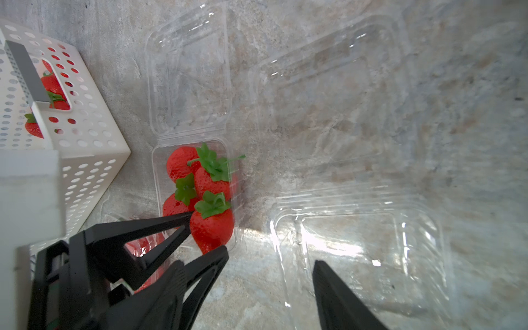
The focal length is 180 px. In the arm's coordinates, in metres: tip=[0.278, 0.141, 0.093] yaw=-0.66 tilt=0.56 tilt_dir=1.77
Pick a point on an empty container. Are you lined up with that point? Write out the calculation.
Empty container: at (371, 242)
Where the gripper would land: (292, 214)
Offset right in the image ~ 0.063 m
Offset up in the image ~ -0.011 m
Image right, in the arm's axes = (cos(yaw), sin(yaw)) = (cos(-0.66), sin(-0.66)) = (0.790, -0.613)
Image up, in the arm's axes = (-sin(yaw), cos(yaw)) = (0.613, 0.790)
Move = offset right * image right + offset up * image up = 0.063 * (0.790, -0.613) + (-0.011) * (0.613, 0.790) = (0.043, -0.047) m
New position = tip + move = (0.278, 0.141) + (0.043, -0.047) = (0.321, 0.094) m
Distance to move = sqrt(0.043**2 + (-0.047)**2) = 0.064 m
Lined up (within 0.02 m)? 0.064 >= 0.02, so no
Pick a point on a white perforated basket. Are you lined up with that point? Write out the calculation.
White perforated basket: at (85, 143)
Where the gripper would land: (292, 214)
Offset right in the image ~ -0.228 m
Offset up in the image ~ 0.059 m
Image right, in the arm's axes = (cos(yaw), sin(yaw)) = (cos(-0.66), sin(-0.66)) = (0.790, -0.613)
Image up, in the arm's axes = (-sin(yaw), cos(yaw)) = (0.613, 0.790)
Move = offset right * image right + offset up * image up = -0.228 * (0.790, -0.613) + 0.059 * (0.613, 0.790) = (-0.144, 0.186) m
New position = tip + move = (0.278, 0.141) + (-0.144, 0.186) = (0.134, 0.327) m
Distance to move = sqrt((-0.144)**2 + 0.186**2) = 0.235 m
Lined up (within 0.02 m)? 0.235 >= 0.02, so no
